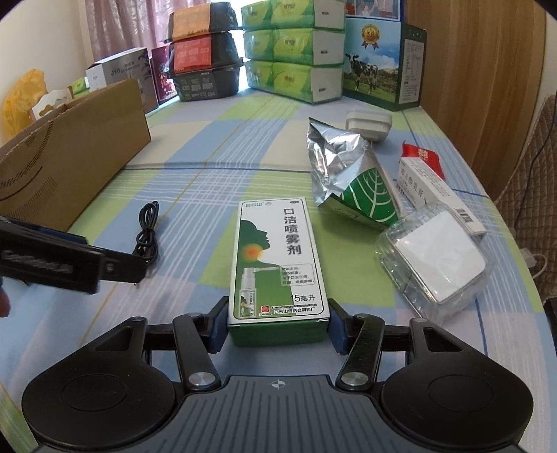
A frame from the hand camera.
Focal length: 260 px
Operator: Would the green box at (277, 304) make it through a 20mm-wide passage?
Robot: no
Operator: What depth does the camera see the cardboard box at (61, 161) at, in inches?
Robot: 8.7
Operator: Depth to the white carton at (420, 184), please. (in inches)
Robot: 8.7
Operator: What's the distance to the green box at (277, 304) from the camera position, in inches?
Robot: 5.0
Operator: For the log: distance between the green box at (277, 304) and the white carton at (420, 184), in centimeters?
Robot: 18.8
